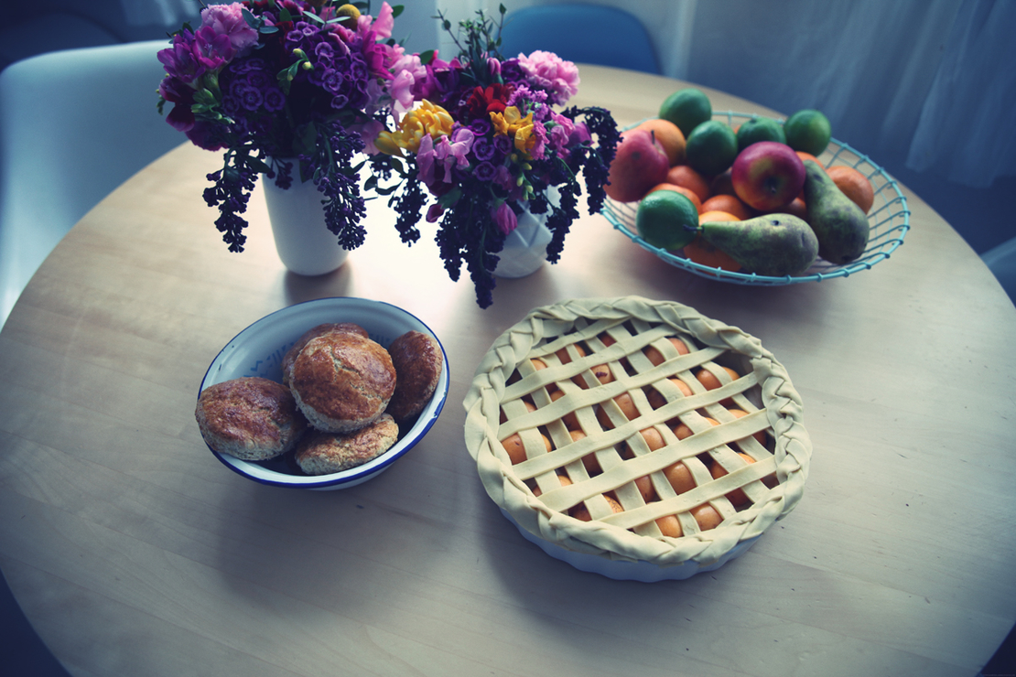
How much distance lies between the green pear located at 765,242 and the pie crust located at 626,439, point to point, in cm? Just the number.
25.5
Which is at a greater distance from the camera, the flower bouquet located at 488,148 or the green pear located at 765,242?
green pear
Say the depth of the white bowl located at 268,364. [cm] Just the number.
57.9
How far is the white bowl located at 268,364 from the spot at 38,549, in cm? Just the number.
21.9
